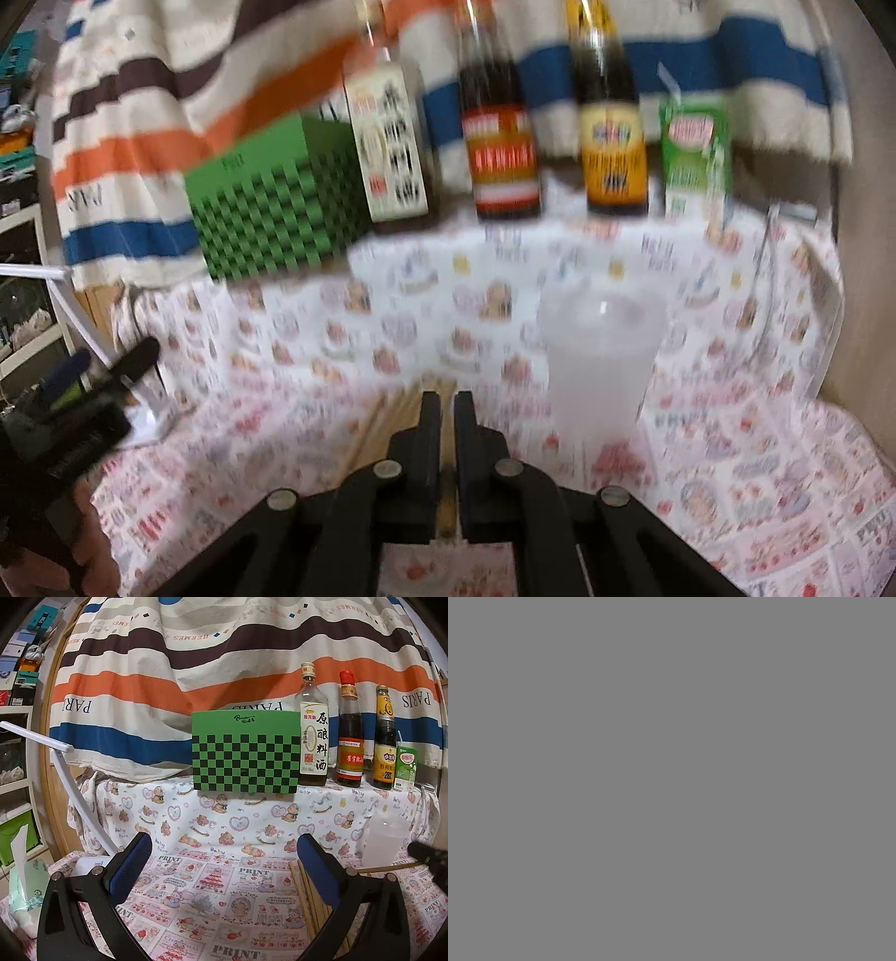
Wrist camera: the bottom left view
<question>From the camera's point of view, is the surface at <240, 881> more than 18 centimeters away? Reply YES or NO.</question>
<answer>YES</answer>
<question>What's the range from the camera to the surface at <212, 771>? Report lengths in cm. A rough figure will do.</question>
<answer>28</answer>
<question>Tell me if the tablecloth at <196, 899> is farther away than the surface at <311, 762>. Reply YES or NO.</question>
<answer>NO</answer>
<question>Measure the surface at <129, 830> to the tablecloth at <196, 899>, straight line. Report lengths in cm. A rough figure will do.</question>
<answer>26</answer>
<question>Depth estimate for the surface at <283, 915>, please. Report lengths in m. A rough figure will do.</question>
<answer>0.17</answer>
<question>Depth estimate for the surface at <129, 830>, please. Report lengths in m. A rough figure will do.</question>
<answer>0.37</answer>
